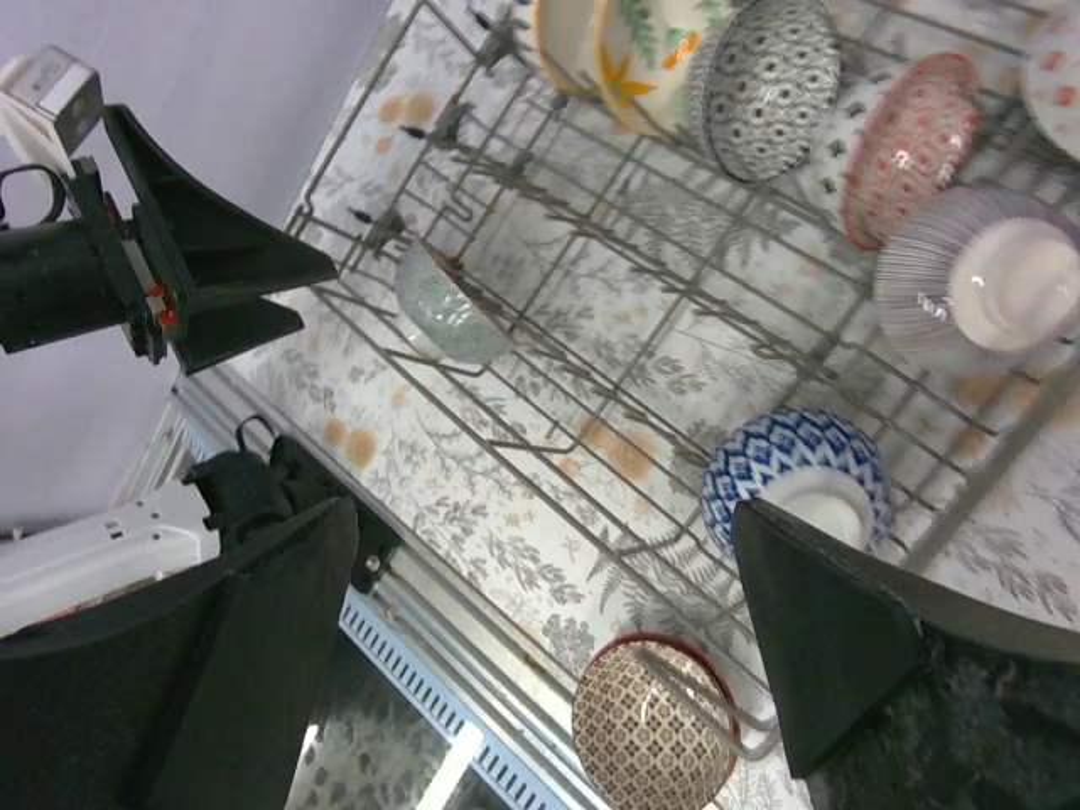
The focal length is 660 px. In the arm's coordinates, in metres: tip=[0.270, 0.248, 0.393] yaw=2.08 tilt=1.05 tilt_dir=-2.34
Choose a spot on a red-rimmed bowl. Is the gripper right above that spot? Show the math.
Red-rimmed bowl: at (895, 144)
Where the gripper would land: (779, 485)
Error right in the picture: about 0.088 m
Error up in the picture: about 0.205 m
Picture right, in the arm's axes = (cos(yaw), sin(yaw)) = (cos(2.08), sin(2.08)) = (-0.487, 0.873)
Picture up, in the arm's axes = (-sin(yaw), cos(yaw)) = (-0.873, -0.487)
Move = error right * picture right + error up * picture up = 0.088 * (-0.487, 0.873) + 0.205 * (-0.873, -0.487) = (-0.222, -0.023) m
Target = tip + move = (0.270, 0.248) + (-0.222, -0.023) = (0.048, 0.225) m
Distance to move = sqrt((-0.222)^2 + (-0.023)^2) = 0.223 m
Lined up (within 0.02 m)? 0.223 >= 0.02, so no
